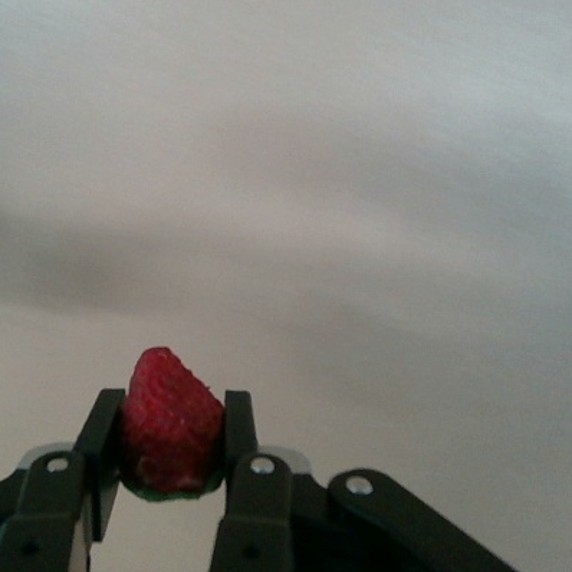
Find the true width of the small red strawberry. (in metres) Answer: I'd put it at 0.026m.
